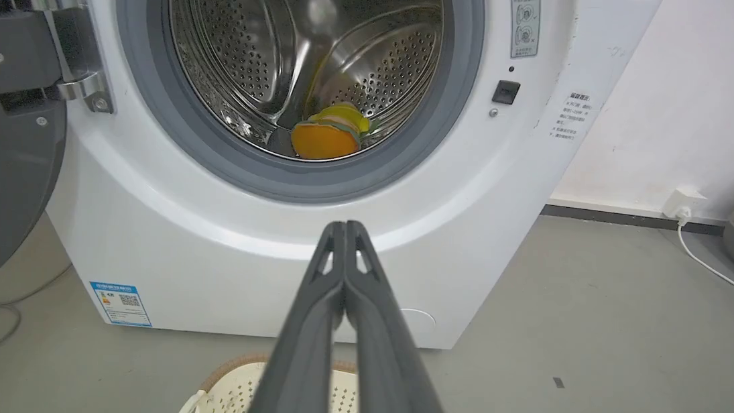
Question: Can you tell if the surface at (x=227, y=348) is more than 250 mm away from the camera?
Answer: yep

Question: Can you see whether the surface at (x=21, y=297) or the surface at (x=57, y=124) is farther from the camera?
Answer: the surface at (x=21, y=297)

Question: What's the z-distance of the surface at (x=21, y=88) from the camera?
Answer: 246 mm

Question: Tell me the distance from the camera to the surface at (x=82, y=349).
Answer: 508 mm

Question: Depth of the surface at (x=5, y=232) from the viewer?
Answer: 284 mm

